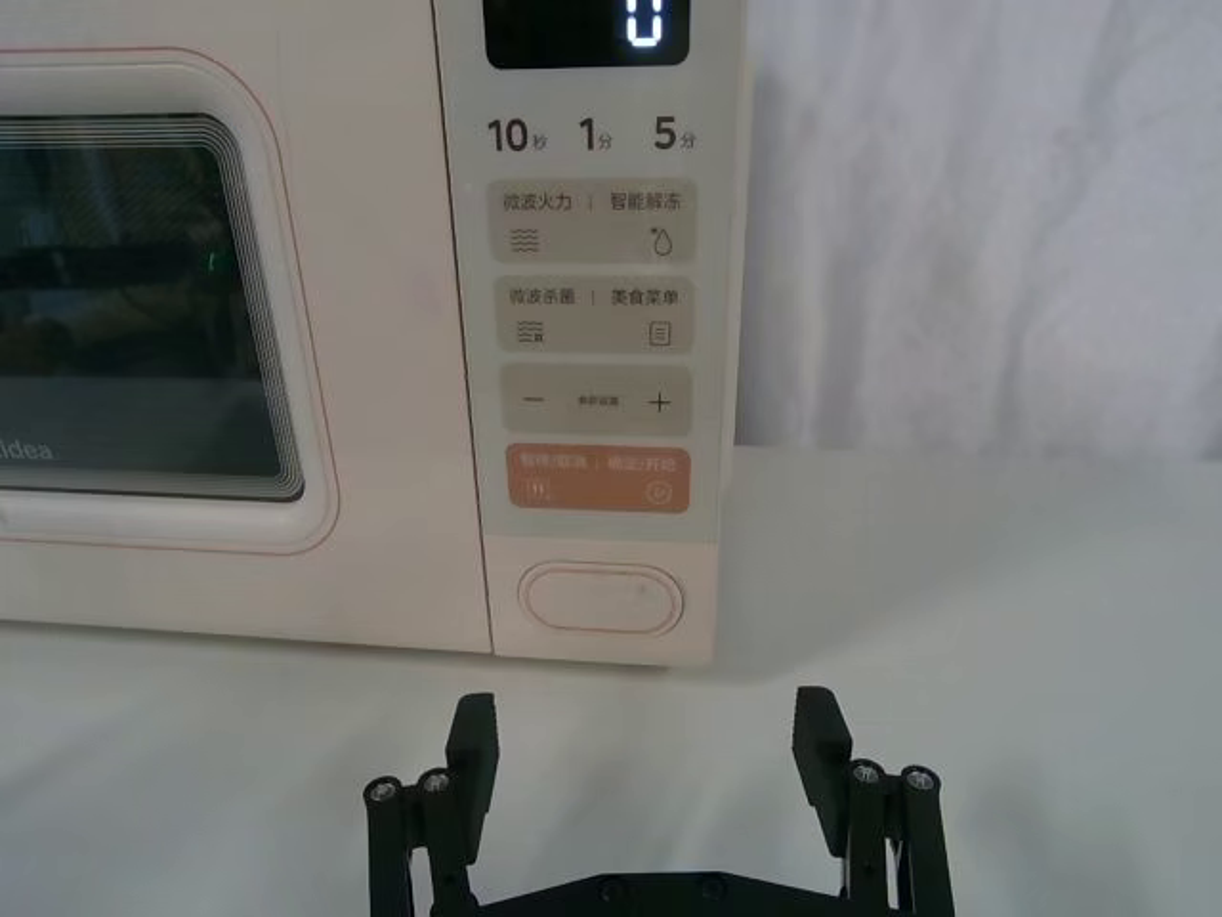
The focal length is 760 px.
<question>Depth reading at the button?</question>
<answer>About 260 millimetres</answer>
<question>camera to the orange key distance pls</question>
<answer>About 241 millimetres</answer>
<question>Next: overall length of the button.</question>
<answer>About 57 millimetres</answer>
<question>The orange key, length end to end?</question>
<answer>About 58 millimetres</answer>
